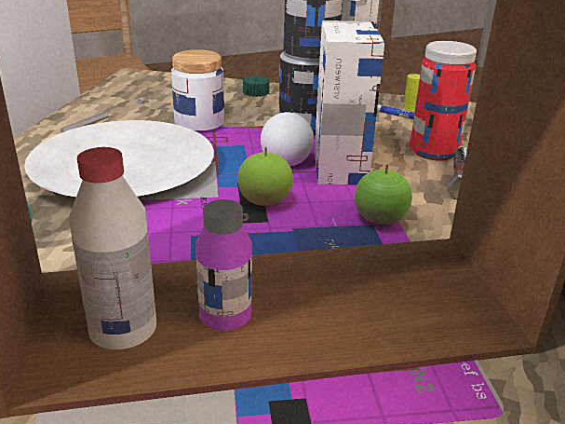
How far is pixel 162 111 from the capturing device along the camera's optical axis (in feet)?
3.022

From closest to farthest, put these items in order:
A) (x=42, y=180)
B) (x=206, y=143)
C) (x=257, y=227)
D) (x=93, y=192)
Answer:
1. (x=93, y=192)
2. (x=257, y=227)
3. (x=42, y=180)
4. (x=206, y=143)

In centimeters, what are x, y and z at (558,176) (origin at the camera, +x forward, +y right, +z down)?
(43.8, 19.8, -2.5)

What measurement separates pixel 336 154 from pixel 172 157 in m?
0.213

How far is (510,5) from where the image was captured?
18.96 inches

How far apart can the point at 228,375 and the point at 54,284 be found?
19.2cm

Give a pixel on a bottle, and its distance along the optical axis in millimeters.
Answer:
[112,253], 422 millimeters

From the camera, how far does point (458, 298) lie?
0.533 m

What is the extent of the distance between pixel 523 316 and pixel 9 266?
15.83 inches

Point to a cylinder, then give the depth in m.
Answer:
(410, 91), 0.936 m

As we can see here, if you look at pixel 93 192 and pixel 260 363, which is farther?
pixel 260 363

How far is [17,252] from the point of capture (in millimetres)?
469

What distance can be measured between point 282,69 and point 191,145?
160 mm

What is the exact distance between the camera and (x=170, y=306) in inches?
20.19

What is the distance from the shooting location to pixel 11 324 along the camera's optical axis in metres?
0.439

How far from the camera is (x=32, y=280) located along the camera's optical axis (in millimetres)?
510

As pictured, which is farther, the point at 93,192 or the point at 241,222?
the point at 241,222

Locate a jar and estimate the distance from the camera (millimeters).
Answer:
(198, 90), 815 millimeters

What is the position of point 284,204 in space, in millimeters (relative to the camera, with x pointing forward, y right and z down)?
(683, 2, -8)

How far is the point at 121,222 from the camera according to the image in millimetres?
417
